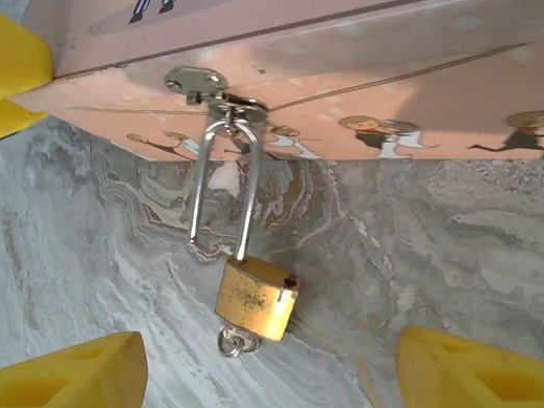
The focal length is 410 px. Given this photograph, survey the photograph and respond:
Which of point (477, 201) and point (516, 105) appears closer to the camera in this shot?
point (516, 105)

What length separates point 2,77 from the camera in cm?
13.2

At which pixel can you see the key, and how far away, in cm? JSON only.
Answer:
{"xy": [232, 341], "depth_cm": 17.4}

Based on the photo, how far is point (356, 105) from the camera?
4.70 inches

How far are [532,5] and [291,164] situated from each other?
125 mm

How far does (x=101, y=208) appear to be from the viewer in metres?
0.257

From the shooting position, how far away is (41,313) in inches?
10.21

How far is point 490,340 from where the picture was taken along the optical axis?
0.129 meters

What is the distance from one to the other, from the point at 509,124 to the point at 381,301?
0.240ft

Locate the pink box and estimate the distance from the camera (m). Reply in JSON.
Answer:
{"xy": [350, 36], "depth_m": 0.088}

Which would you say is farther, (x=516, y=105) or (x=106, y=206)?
(x=106, y=206)

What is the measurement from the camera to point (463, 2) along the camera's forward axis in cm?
7.3

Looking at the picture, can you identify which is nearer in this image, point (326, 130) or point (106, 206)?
point (326, 130)

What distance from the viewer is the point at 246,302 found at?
15.3cm

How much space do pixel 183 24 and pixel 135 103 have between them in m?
0.045

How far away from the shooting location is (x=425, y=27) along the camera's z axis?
81 mm

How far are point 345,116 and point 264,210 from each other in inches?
2.85

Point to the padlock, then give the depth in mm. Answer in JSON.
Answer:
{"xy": [257, 299], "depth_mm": 150}

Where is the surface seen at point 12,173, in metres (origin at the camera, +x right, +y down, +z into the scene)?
(-0.219, -0.026, 0.339)

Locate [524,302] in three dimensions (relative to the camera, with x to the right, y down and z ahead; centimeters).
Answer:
(7.8, 3.0, 12.7)
